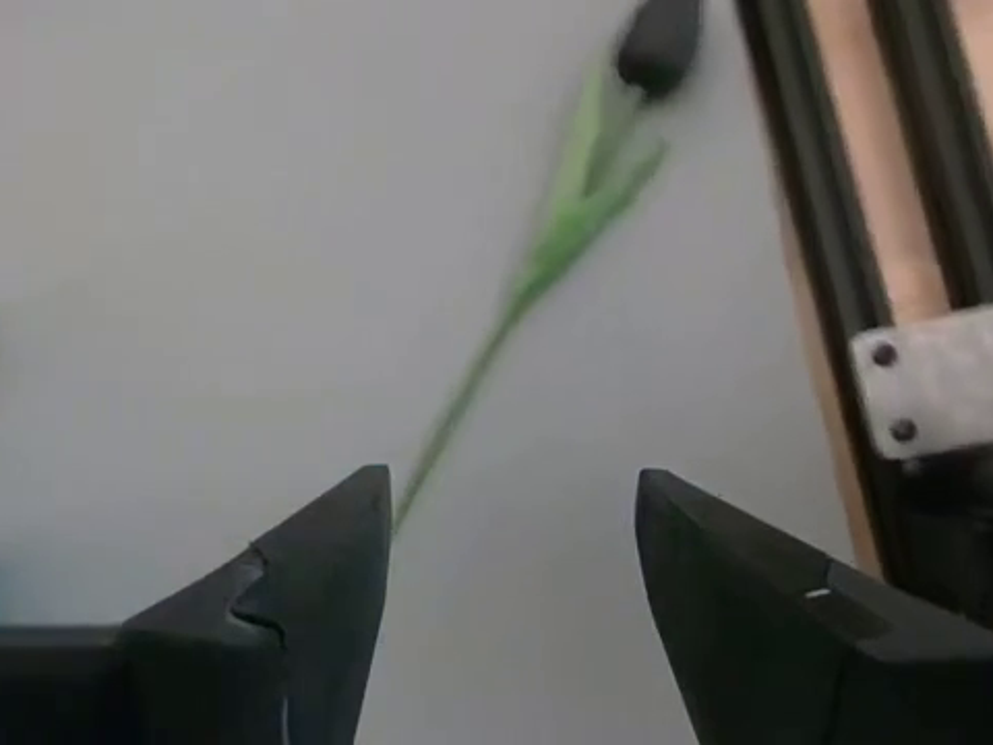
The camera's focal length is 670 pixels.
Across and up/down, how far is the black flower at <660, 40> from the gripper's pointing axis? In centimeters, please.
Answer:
right 7.4; up 8.9
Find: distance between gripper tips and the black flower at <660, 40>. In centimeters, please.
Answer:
24.2
